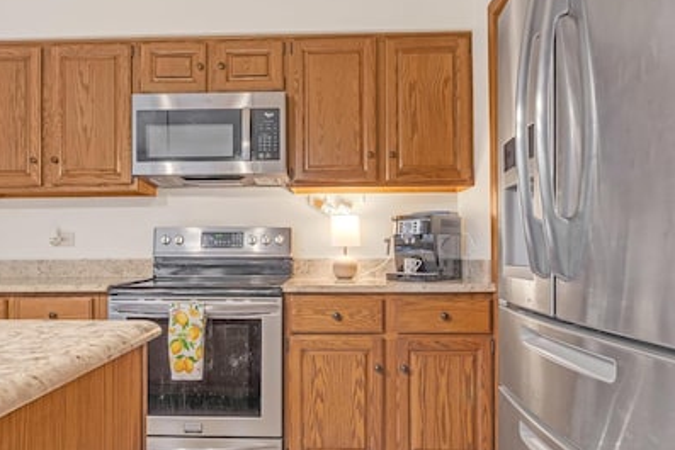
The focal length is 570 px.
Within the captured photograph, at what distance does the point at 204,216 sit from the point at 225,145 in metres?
0.53

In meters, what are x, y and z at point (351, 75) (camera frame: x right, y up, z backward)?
(0.06, 0.75, -2.88)

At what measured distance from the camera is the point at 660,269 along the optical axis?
0.89 meters

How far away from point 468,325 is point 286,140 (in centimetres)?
122

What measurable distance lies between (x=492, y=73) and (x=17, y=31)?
94.4 inches

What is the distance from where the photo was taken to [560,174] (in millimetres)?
1146

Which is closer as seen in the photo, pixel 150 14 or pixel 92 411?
pixel 92 411

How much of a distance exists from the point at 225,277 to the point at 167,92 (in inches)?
39.7

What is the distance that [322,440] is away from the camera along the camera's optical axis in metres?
2.50

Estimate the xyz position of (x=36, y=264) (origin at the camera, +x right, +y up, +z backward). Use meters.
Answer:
(-1.71, -0.22, -3.12)

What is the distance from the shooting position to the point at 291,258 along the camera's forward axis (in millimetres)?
3090

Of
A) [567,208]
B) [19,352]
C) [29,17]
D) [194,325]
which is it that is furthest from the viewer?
[29,17]

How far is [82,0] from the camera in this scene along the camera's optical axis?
9.52 ft

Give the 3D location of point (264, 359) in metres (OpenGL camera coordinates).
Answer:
(-0.32, -0.59, -2.48)

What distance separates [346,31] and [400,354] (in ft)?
5.28

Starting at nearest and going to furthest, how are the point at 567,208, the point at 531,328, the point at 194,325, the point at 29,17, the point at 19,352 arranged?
the point at 19,352, the point at 567,208, the point at 531,328, the point at 194,325, the point at 29,17

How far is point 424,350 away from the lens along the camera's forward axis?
8.34ft

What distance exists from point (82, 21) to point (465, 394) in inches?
104

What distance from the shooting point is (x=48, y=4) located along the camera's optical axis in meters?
2.89

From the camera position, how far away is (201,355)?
2.45 meters

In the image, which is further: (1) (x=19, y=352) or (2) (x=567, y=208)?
(2) (x=567, y=208)

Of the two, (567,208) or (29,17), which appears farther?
(29,17)

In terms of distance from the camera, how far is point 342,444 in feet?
8.22
